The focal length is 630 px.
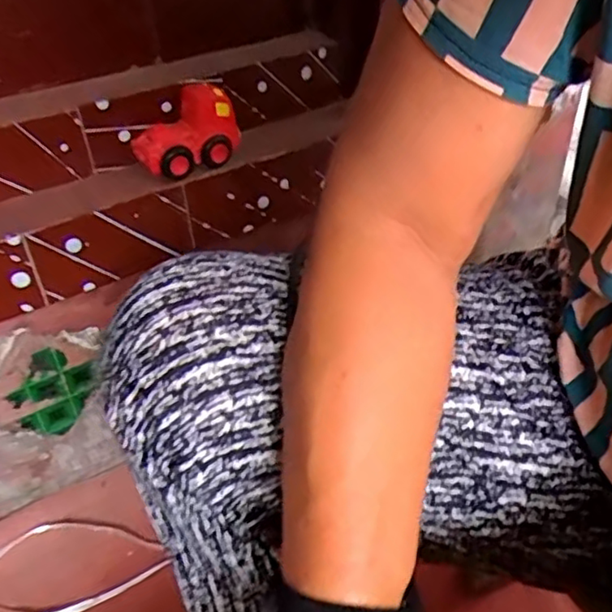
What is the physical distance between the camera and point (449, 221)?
10.79 inches

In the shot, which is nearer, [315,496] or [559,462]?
[315,496]

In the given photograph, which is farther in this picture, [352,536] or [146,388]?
[146,388]

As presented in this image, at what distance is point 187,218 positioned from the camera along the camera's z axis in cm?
61.5

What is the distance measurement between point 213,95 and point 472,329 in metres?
0.366

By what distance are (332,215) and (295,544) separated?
143 millimetres

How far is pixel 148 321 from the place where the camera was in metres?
0.325

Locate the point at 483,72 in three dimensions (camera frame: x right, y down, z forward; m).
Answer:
(0.064, -0.085, 0.227)

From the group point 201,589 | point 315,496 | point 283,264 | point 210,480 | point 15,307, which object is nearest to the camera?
point 315,496

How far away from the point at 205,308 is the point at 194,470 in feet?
0.271

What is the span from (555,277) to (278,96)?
411 mm

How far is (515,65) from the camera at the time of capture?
0.226 m

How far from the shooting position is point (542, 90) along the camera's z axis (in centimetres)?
23.6

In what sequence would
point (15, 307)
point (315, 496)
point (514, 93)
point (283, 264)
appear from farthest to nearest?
point (15, 307) → point (283, 264) → point (315, 496) → point (514, 93)

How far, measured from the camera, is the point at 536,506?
13.42 inches

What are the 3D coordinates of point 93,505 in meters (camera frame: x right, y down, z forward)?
(-0.258, 0.242, 0.761)

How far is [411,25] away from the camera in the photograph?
23.5cm

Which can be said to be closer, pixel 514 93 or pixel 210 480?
pixel 514 93

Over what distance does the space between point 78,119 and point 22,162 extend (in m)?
0.062

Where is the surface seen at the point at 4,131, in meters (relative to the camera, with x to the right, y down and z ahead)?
(-0.255, -0.148, 0.531)

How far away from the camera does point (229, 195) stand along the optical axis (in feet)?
2.060

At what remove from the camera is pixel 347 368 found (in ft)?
0.881

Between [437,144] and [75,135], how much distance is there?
425 millimetres
